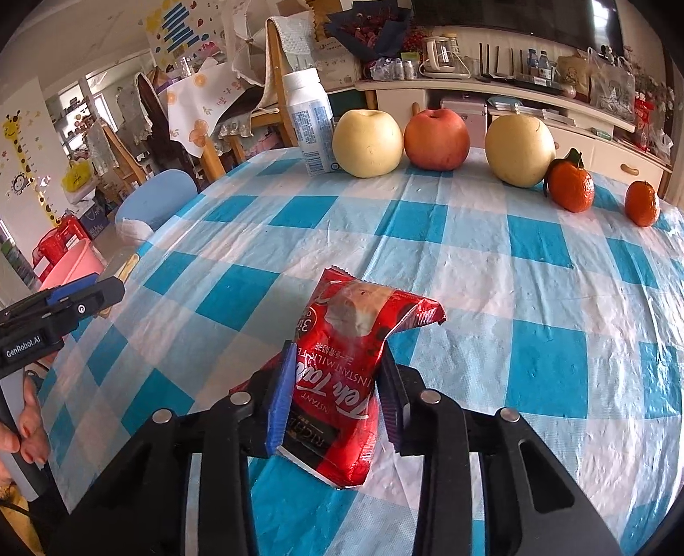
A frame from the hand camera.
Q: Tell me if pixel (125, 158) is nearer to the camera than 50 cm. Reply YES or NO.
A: NO
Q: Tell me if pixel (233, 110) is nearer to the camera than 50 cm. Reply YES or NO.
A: NO
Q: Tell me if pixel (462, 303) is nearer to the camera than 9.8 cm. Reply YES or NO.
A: NO
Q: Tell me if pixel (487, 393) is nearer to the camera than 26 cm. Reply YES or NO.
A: YES
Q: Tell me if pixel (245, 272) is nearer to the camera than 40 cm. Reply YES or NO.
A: YES
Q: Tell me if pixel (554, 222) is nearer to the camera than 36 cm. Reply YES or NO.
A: YES
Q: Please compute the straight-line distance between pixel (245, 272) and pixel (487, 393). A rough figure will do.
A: 20 cm
